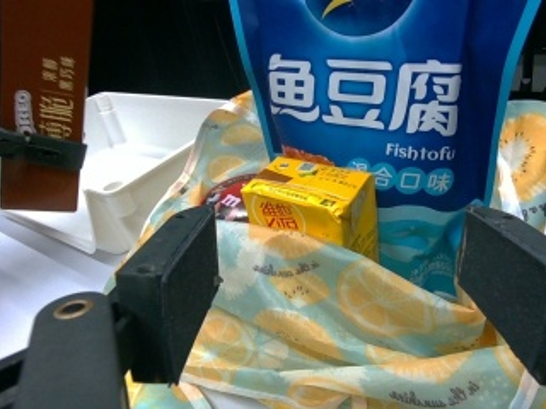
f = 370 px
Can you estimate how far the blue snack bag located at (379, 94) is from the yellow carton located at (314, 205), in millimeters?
71 millimeters
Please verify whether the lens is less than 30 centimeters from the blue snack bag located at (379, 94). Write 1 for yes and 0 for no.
1
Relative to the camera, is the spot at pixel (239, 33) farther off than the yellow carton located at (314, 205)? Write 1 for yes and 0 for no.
1
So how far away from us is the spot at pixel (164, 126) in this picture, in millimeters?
506 millimeters
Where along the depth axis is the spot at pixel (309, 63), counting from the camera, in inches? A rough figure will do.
8 inches
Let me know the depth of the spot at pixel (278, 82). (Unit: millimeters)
226 millimeters
